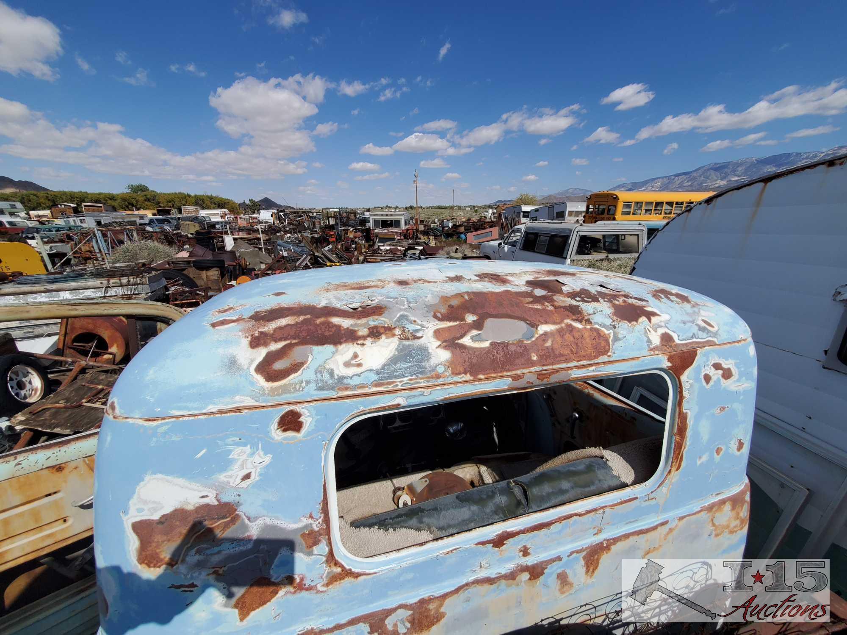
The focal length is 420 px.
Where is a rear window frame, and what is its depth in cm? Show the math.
Location: (509, 521)
Opposite edges: (328, 519), (676, 425)
Size in the image = sqrt((676 - 328)**2 + (519 - 425)**2) = 360 px
True size ~ 70.0 cm
Distance = focal length * true size / size in the image = 420 * 70.0 / 360 = 81.7 cm
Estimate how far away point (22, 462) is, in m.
1.162
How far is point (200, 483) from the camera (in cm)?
67.9
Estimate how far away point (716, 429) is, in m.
0.933
